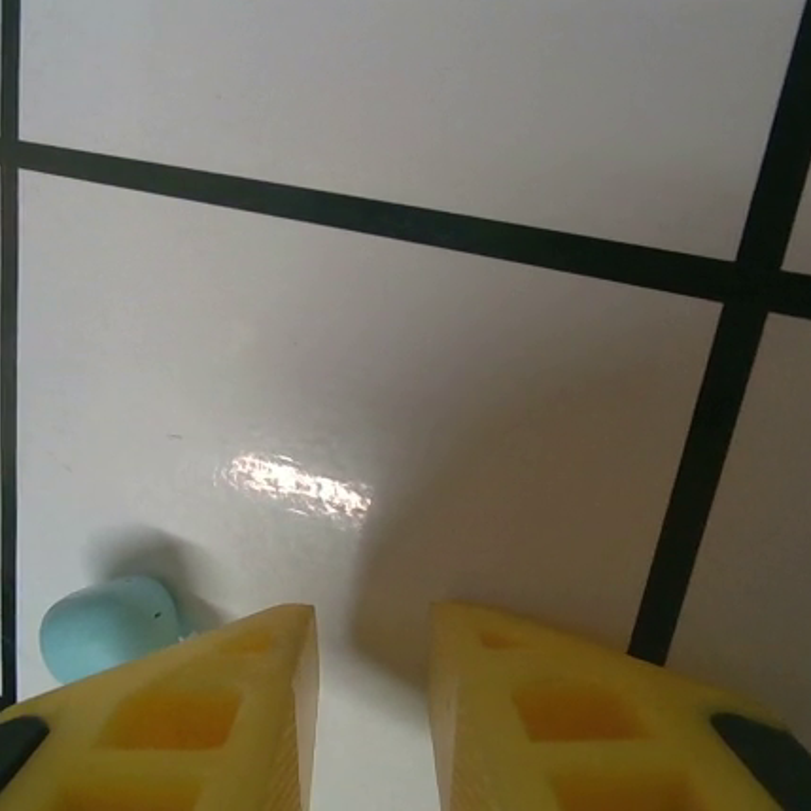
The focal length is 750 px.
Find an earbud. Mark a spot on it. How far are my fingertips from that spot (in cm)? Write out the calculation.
Where the fingertips would meet: at (375, 640), depth ≈ 9.3 cm
Earbud: at (108, 628), depth ≈ 10.3 cm
Ahead = object depth - fingertip depth = 10.3 - 9.3 = 1.0 cm
Right of the fingertips ≈ -3.7 cm
Down from the fingertips ≈ 0.2 cm
Total distance = sqrt(ahead^2 + right^2 + down^2) = sqrt(1.0^2 + (-3.7)^2 + 0.2^2) = 3.8 cm
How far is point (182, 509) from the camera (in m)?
0.11
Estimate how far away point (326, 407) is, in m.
0.09
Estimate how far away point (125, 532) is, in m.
0.11
